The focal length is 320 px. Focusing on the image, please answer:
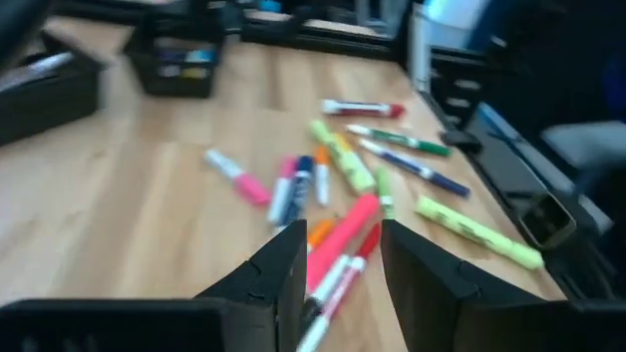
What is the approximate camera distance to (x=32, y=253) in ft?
0.73

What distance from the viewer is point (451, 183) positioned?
35.5 centimetres

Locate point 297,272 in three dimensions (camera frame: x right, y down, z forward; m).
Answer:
(-0.004, 0.024, 0.081)

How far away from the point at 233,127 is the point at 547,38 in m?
0.62

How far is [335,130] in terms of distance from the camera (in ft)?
1.34

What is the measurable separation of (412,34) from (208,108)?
1.266ft

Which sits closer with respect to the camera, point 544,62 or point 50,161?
point 50,161

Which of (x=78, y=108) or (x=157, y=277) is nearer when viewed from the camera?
(x=157, y=277)

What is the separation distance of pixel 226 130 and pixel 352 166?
5.84 inches

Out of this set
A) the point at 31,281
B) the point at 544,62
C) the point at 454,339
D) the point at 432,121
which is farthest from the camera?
the point at 544,62

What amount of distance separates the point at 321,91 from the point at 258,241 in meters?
0.29

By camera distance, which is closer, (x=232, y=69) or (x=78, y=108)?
(x=78, y=108)

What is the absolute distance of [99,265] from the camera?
0.743 feet

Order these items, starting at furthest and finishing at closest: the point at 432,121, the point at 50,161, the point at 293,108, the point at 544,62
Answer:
the point at 544,62
the point at 432,121
the point at 293,108
the point at 50,161

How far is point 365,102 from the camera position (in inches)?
18.84

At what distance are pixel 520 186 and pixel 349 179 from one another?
0.22 m

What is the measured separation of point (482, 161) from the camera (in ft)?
1.36

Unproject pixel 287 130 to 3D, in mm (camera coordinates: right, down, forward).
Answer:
(-31, -55, 389)

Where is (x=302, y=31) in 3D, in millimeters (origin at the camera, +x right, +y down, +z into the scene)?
(-19, -265, 595)

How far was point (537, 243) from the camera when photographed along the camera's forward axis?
307 mm

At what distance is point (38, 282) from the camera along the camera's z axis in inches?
8.31

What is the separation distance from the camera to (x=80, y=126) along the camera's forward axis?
0.33 meters

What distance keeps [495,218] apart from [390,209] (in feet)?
0.41
